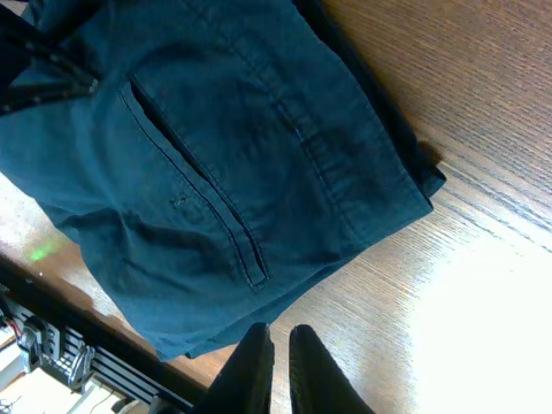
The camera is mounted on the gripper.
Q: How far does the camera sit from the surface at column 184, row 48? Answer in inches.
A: 8.7 in.
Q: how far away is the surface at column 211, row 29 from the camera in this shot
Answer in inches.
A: 8.4 in.
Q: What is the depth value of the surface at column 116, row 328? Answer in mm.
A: 417 mm.
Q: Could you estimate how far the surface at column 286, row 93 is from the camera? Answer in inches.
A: 8.5 in.
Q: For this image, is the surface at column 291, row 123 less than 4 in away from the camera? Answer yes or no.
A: No.
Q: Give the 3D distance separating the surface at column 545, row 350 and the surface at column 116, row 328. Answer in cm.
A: 39.9 cm.
